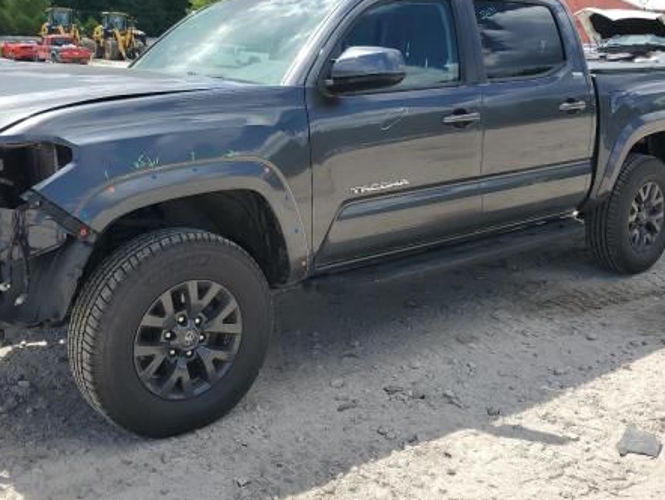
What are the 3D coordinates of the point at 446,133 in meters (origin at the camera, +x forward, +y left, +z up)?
(4.07, -0.59, 0.61)

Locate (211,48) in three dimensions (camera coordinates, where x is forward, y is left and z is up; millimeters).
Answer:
(4161, 652, 1081)

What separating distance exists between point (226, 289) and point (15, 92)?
118 centimetres

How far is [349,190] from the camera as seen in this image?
372 cm

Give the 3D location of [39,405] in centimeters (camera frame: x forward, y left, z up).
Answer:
(360, 134, -71)

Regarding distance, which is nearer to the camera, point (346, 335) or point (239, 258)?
point (239, 258)

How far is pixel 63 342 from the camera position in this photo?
4.21 meters

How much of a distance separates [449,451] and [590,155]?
247 cm

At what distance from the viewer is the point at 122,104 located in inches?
120

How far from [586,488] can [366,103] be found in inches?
75.4

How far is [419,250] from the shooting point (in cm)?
429

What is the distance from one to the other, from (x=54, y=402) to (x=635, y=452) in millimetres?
2560

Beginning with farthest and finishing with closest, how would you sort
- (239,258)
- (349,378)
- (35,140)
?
(349,378)
(239,258)
(35,140)

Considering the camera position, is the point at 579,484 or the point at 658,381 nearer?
the point at 579,484

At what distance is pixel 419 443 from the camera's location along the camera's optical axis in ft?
11.2

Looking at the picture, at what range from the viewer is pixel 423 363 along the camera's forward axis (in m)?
4.18

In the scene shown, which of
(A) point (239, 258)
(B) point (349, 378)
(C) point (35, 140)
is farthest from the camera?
(B) point (349, 378)

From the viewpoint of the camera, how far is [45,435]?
337 cm

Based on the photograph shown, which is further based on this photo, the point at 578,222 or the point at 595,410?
the point at 578,222

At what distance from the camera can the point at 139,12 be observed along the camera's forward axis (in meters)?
68.5

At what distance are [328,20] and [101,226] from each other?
1572 millimetres

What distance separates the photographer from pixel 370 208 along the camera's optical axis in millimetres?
3847

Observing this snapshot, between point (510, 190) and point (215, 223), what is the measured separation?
179 cm
